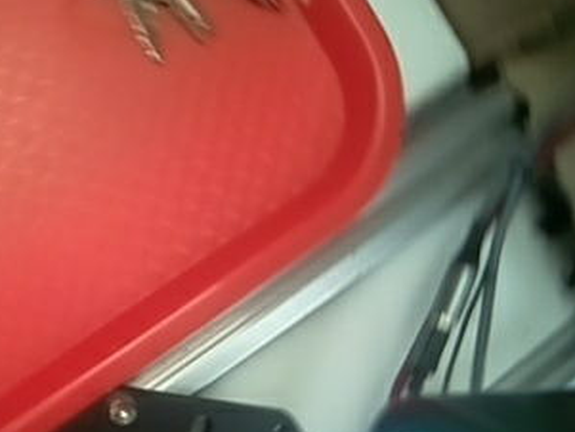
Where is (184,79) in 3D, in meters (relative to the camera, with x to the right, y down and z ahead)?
(-0.038, -0.052, 0.240)

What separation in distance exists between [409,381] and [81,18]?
0.186 metres

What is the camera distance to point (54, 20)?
22.4cm

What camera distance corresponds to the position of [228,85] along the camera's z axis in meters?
0.247

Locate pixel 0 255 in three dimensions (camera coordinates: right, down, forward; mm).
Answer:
(-99, 13, 209)

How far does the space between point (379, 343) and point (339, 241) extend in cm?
4.4

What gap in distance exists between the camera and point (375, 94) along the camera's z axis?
0.254m

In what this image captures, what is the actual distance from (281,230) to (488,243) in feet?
0.290

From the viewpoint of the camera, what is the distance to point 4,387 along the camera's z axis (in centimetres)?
20.4

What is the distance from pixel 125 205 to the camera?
0.745 feet

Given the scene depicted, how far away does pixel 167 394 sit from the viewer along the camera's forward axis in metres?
0.215

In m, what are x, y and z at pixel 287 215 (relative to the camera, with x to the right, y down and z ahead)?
(0.000, 0.000, 0.245)

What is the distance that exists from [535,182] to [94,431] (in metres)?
0.207

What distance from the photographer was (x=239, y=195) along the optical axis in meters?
0.244

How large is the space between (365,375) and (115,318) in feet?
0.336

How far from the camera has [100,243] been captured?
222 millimetres

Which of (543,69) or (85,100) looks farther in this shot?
(543,69)

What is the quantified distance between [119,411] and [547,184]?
0.203 meters

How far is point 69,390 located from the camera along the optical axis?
0.201 m

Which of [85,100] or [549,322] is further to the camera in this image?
[549,322]
